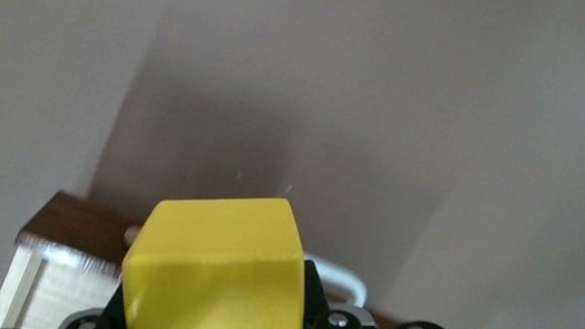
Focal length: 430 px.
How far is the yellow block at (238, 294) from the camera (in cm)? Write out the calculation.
Physical size ≈ 4.8 cm
Opposite edges: (124, 294), (303, 294)
Size in the image = 303 - 124 = 179 px
Depth = focal length * physical size / size in the image = 430 * 4.8 / 179 = 11.5 cm
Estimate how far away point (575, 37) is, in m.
0.43
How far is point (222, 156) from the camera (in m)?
0.43
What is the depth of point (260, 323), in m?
0.11
